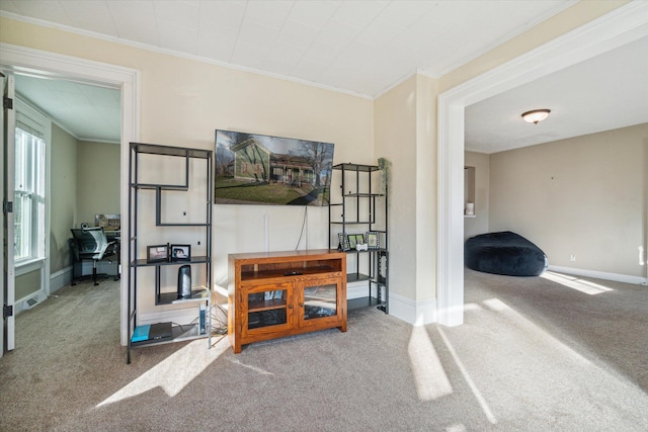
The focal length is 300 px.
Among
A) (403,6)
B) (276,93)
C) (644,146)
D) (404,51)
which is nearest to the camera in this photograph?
(403,6)

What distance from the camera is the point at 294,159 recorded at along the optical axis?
10.4 ft

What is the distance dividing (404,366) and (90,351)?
2.49 m

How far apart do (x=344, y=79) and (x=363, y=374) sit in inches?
114

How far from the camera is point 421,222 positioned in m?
3.13

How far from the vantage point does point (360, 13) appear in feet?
7.44

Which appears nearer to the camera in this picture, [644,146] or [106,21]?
[106,21]

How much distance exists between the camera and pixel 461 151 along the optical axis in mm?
3119

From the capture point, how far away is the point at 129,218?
2.44 meters

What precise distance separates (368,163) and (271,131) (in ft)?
4.18

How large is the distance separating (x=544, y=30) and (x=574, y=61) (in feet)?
1.04

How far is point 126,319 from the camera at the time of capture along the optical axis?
8.57 ft

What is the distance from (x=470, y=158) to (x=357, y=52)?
5.39 meters

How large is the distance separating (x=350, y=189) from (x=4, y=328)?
3.38m

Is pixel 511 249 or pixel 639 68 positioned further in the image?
pixel 511 249

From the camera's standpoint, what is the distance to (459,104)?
120 inches

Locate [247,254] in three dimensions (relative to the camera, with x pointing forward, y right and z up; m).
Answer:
(2.88, -0.73, -0.37)

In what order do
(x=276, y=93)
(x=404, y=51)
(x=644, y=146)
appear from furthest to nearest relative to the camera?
(x=644, y=146) → (x=276, y=93) → (x=404, y=51)

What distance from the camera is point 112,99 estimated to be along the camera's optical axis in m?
3.74

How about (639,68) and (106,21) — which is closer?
(106,21)

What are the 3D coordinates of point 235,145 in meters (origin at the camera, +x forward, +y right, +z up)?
(2.89, -0.85, 0.68)

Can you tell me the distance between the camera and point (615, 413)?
5.63ft

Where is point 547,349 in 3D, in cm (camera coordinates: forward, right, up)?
(253, 186, -111)
